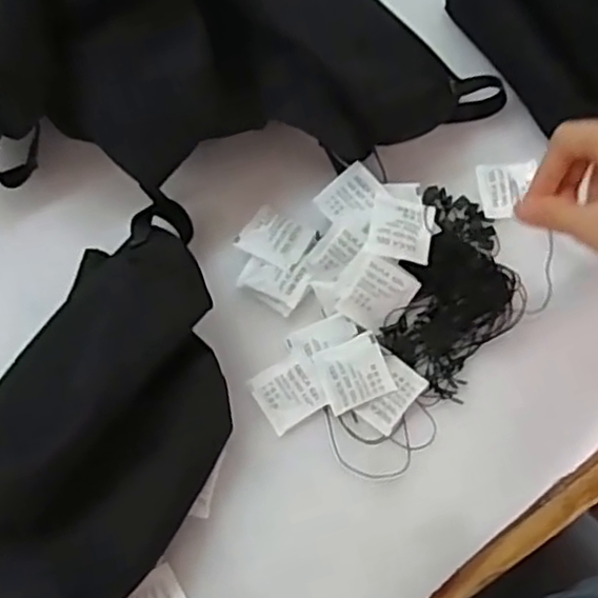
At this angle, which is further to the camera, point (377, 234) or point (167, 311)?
point (377, 234)

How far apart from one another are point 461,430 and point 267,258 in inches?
6.33

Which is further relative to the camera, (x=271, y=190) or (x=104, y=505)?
(x=271, y=190)

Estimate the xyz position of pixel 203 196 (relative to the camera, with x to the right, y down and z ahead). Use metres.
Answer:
(-0.063, -0.068, 0.476)

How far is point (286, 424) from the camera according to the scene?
1.389 ft

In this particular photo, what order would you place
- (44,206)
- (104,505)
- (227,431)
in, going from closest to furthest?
1. (104,505)
2. (227,431)
3. (44,206)

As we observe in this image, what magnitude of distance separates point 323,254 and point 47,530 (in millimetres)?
224

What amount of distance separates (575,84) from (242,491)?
0.327 m

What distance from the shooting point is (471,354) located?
43.7 centimetres

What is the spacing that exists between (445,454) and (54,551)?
8.81 inches

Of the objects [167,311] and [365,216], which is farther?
[365,216]

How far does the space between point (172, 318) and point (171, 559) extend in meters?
0.138

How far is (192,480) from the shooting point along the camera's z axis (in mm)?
399

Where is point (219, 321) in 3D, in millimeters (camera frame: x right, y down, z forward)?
(-50, 14, 449)

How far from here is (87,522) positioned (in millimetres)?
362

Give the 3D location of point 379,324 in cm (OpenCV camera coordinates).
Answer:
(5.0, 1.6, 43.8)

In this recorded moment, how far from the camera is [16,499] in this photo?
1.229 feet

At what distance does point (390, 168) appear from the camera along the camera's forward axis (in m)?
0.490

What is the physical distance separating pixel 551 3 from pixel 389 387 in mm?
271

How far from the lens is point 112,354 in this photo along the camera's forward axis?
387mm

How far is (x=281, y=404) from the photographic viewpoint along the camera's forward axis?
1.405 feet

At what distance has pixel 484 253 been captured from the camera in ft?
1.497

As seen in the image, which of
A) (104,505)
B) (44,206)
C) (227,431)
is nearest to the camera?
(104,505)
